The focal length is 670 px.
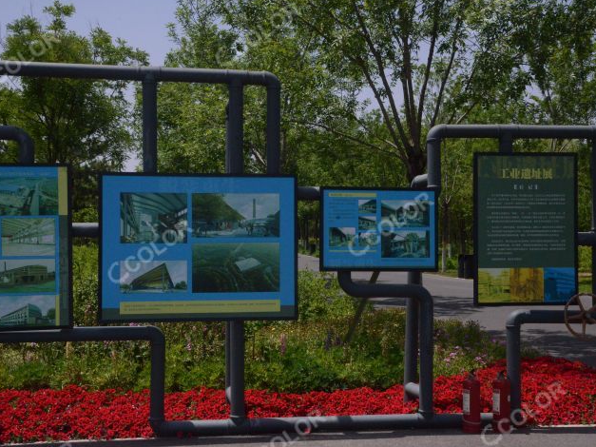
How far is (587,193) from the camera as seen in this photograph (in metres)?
32.3

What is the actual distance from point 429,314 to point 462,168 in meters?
27.8

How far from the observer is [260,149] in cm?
1936

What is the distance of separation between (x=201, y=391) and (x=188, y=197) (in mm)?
2405

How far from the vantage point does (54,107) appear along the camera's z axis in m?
26.8

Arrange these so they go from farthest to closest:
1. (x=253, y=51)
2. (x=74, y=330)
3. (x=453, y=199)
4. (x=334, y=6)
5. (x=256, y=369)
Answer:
(x=453, y=199), (x=253, y=51), (x=334, y=6), (x=256, y=369), (x=74, y=330)

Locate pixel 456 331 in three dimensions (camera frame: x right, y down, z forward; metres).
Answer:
(2.76, 1.88, 11.62)

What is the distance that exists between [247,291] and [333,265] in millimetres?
910

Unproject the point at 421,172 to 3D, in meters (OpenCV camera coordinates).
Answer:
(2.52, -1.04, 13.64)

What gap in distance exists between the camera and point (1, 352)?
9.68m

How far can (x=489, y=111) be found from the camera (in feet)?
54.8

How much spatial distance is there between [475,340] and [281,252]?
5678 millimetres

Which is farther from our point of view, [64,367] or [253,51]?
[253,51]

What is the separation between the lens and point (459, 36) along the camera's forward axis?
13117 millimetres

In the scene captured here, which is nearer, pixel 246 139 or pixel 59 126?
pixel 246 139

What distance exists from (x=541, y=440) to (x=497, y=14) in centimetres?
820

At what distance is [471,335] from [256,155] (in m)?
11.0

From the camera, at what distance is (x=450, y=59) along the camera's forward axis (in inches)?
557

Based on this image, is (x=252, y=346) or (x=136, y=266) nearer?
(x=136, y=266)

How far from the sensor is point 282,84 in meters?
14.1

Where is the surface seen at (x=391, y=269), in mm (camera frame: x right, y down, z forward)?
(952, 471, 6830)

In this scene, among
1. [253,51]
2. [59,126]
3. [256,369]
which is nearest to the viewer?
[256,369]

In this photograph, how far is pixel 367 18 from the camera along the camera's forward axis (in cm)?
1341
